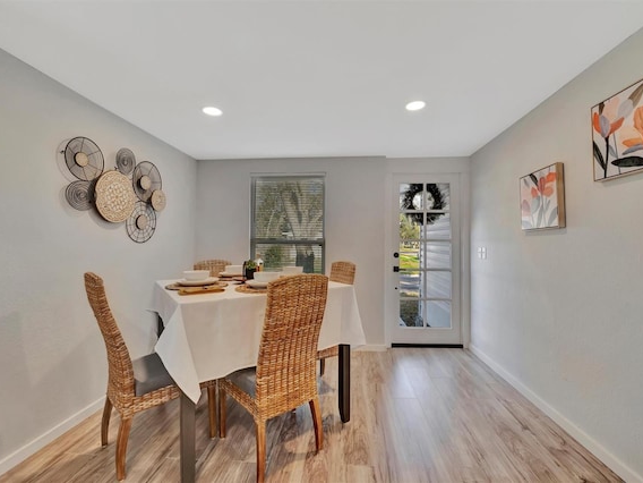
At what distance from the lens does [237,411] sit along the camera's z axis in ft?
7.03

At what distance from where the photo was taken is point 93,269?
2185mm

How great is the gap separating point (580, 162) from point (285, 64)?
6.30ft

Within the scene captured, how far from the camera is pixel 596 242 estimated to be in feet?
5.23

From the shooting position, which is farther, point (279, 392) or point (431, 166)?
point (431, 166)

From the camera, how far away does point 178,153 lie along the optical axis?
3.26 metres

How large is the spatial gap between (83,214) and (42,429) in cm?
137

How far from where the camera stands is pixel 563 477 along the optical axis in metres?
1.44

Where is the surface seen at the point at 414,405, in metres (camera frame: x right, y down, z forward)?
(0.73, 1.26, 2.15)

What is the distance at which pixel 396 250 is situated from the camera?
3.44 metres

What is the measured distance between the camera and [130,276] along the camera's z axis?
255 cm

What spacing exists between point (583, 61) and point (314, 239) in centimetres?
271

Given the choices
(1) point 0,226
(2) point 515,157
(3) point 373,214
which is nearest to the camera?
(1) point 0,226

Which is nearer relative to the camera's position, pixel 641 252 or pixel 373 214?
pixel 641 252

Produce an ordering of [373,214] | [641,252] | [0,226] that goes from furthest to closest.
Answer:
[373,214] > [0,226] > [641,252]

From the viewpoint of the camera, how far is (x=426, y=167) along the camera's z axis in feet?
11.2

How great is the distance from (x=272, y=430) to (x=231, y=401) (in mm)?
551

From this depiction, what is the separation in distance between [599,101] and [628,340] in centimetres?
133

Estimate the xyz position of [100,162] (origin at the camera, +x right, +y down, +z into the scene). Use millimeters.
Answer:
(-1683, -602, 2219)

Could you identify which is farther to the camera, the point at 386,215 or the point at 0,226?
the point at 386,215

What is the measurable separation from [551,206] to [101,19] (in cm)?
283

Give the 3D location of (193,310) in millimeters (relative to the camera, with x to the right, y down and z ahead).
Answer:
(-612, 328, 1376)

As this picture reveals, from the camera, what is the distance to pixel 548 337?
1992mm
